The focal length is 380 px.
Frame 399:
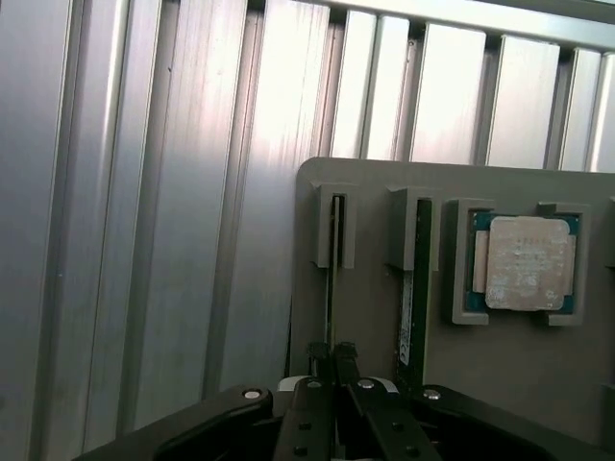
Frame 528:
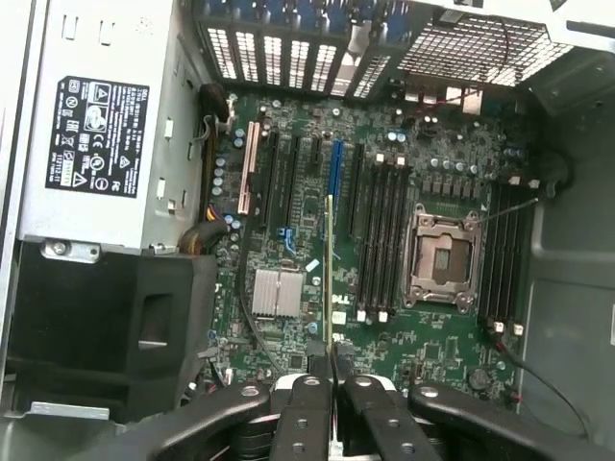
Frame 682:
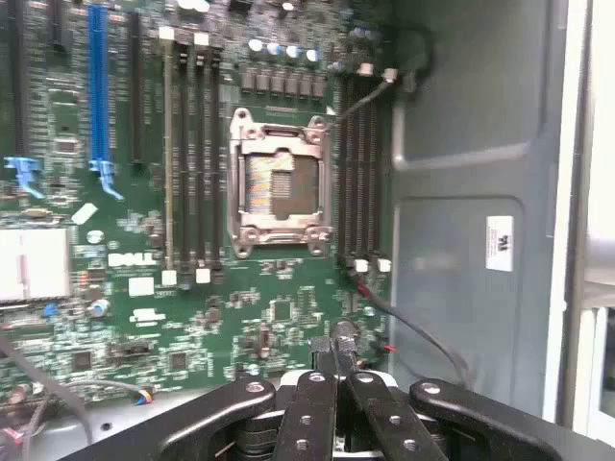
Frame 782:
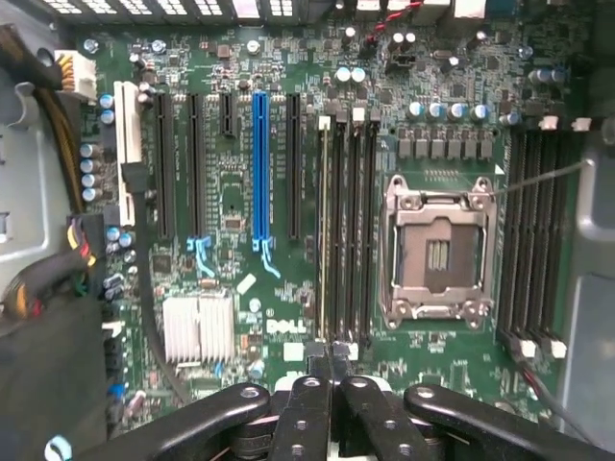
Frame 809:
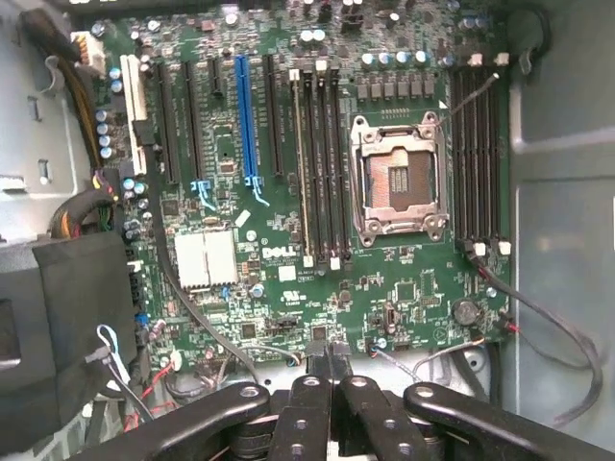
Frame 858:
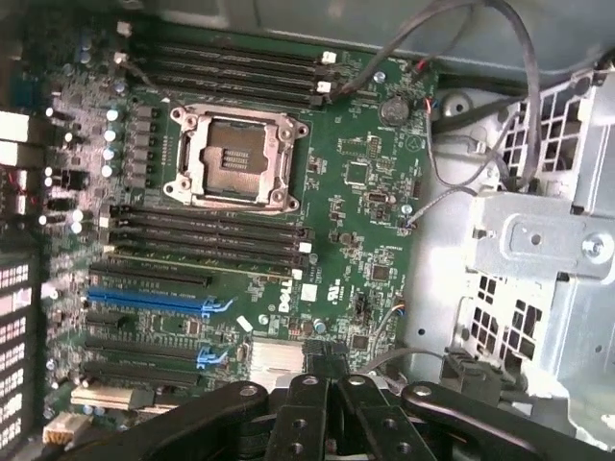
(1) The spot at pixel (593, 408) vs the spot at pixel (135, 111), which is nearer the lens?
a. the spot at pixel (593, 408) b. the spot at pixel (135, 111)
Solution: a. the spot at pixel (593, 408)
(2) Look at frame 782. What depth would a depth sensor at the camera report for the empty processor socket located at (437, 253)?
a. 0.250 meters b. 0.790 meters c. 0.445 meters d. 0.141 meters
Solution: a. 0.250 meters
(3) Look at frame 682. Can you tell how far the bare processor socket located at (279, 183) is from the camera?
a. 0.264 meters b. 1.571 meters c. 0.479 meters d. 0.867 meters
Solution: a. 0.264 meters
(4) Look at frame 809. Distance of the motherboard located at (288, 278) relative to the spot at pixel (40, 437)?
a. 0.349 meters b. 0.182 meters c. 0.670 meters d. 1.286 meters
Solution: b. 0.182 meters
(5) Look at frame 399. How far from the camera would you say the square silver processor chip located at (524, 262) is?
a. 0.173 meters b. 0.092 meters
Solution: a. 0.173 meters
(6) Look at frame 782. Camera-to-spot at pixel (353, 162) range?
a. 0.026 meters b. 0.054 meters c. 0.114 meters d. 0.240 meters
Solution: d. 0.240 meters
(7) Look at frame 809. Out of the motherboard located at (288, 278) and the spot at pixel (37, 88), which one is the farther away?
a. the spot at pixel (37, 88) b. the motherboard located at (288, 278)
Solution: b. the motherboard located at (288, 278)
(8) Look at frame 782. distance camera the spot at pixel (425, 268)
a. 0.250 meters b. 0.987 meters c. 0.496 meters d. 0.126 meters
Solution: a. 0.250 meters
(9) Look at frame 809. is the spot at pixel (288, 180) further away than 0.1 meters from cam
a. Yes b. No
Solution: a. Yes
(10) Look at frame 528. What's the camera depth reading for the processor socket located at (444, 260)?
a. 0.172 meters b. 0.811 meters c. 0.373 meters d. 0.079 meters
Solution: c. 0.373 meters
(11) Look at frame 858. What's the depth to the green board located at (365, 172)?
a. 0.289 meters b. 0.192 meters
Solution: a. 0.289 meters
